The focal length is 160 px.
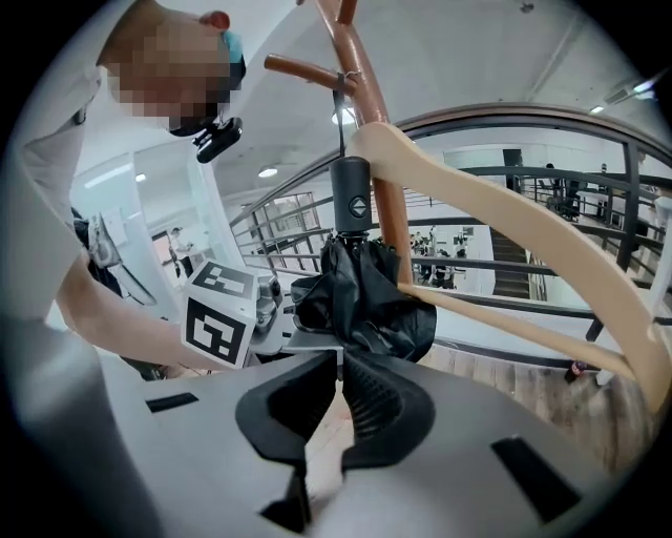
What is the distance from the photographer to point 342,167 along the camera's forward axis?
123 millimetres

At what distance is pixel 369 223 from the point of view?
0.138 meters

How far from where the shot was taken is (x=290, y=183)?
1.050 m

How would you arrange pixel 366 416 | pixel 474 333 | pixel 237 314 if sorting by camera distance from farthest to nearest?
pixel 474 333
pixel 237 314
pixel 366 416

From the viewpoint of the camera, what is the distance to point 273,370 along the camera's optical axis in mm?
70

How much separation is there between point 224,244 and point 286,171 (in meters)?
4.056

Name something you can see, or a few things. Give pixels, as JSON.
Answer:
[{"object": "pale wood hanger", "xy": [504, 226]}]

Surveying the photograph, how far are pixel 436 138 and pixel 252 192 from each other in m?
6.651

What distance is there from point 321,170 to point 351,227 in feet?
2.972

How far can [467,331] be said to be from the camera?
2.180ft

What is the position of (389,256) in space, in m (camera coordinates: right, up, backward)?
(0.045, 0.012, -0.139)

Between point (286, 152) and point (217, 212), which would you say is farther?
point (286, 152)

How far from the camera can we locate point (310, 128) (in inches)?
148.96

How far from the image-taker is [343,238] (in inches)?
5.63

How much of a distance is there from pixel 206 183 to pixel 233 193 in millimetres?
3260

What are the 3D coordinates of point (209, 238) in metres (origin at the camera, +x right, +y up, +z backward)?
(-2.420, 0.606, -2.455)

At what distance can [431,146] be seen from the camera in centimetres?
442.1

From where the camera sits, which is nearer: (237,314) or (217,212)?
(237,314)
